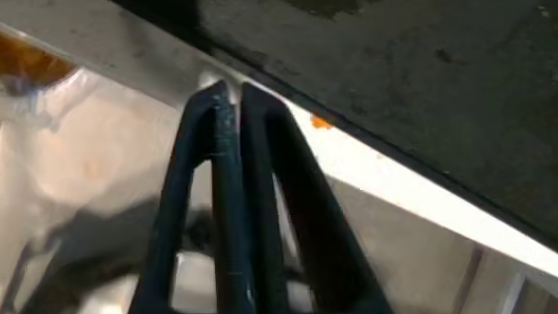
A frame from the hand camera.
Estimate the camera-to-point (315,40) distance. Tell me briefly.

It's 28.3cm away.

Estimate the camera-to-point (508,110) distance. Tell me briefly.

It's 33.2cm away.

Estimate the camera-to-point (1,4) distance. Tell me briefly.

It's 23.6cm away.

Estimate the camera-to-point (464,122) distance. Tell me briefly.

It's 32.4cm away.

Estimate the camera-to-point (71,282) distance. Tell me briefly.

It's 115.3cm away.

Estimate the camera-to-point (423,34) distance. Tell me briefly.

It's 30.3cm away.

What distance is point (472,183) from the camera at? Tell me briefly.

Around 33.3cm.

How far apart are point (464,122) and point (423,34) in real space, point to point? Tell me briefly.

Approximately 4.8cm.

